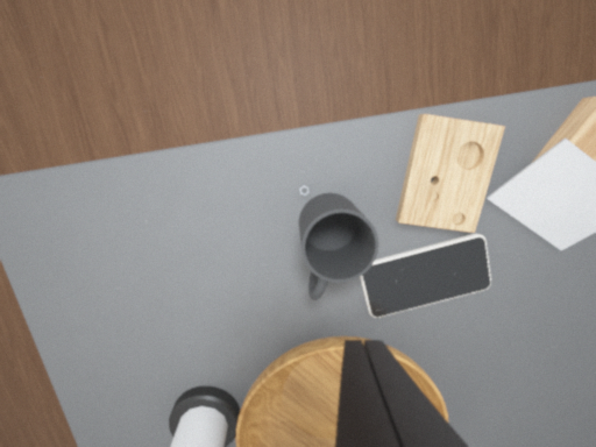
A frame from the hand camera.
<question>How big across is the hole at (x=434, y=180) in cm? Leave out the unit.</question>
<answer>1.0</answer>
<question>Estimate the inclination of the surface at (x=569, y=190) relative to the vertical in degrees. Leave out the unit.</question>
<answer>61</answer>
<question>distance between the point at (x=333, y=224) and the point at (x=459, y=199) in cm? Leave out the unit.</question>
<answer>14.0</answer>
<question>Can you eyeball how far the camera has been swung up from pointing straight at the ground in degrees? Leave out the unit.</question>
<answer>15</answer>
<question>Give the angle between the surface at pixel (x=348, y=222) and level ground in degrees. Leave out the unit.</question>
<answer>0</answer>
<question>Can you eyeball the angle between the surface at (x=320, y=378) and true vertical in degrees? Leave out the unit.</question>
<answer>90</answer>
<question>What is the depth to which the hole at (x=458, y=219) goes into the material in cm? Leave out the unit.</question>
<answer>0.7</answer>
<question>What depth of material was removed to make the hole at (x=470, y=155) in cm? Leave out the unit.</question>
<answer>0.9</answer>
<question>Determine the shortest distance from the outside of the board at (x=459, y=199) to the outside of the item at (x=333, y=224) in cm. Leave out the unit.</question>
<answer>4.2</answer>
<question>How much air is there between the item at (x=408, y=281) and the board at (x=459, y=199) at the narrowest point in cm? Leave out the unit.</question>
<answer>0.6</answer>
